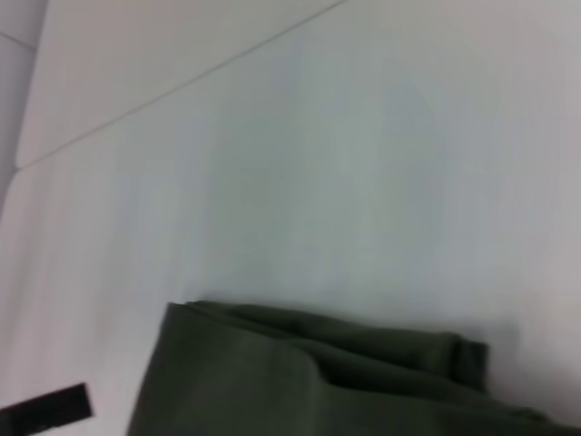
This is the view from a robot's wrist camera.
Relative to the camera, the spot at (16, 130) sits at a depth of 30.9 inches.
The 3D distance between the spot at (4, 37) and the spot at (114, 259) comes to 19.5 inches.
The spot at (4, 37) appears at a camera distance of 31.3 inches.
From the viewpoint of this photo, the spot at (376, 391) is 9.0 inches away.
The 3D distance between the spot at (326, 352) and the spot at (31, 98) comes to 27.5 inches.
The spot at (243, 371) is at a depth of 11.9 inches.
Measured from the camera, the closer of the spot at (326, 352) and the spot at (31, 98) is the spot at (326, 352).
